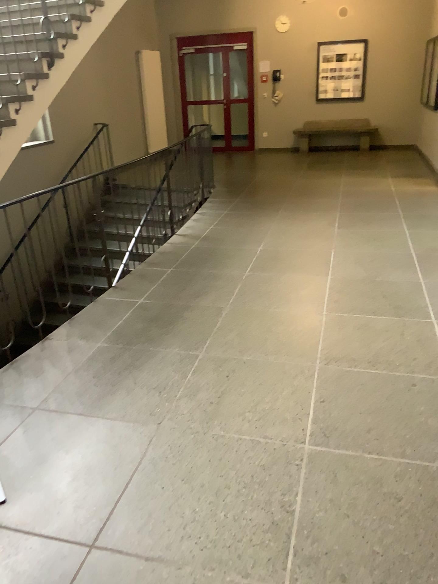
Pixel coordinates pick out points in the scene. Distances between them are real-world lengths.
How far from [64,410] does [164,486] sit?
0.77 metres

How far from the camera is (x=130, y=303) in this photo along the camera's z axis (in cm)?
364

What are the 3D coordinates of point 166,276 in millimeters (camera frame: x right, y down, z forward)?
(-440, -82, 4133)

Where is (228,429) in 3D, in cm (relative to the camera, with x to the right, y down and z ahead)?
(5, 68, 228)

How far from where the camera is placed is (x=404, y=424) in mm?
2238

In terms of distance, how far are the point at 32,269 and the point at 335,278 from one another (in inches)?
90.4

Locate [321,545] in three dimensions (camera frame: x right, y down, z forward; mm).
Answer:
(361, 905, 1686)

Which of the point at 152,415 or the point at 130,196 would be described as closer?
the point at 152,415

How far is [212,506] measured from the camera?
186 centimetres

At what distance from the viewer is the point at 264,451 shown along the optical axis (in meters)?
2.12

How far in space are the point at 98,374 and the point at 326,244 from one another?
9.14 feet

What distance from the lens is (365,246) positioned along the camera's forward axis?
183 inches

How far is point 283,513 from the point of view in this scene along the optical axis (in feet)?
5.95

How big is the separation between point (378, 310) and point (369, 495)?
1705 mm

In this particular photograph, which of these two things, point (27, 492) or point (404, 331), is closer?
point (27, 492)

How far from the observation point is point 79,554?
1694mm

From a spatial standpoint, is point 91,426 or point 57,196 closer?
point 91,426

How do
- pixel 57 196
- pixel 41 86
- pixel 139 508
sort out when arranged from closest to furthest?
1. pixel 139 508
2. pixel 57 196
3. pixel 41 86

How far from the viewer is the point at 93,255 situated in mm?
3770

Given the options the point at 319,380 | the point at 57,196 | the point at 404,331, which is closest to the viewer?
the point at 319,380

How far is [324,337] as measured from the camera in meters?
3.03

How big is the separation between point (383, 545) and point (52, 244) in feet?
8.85

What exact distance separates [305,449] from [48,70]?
378 cm
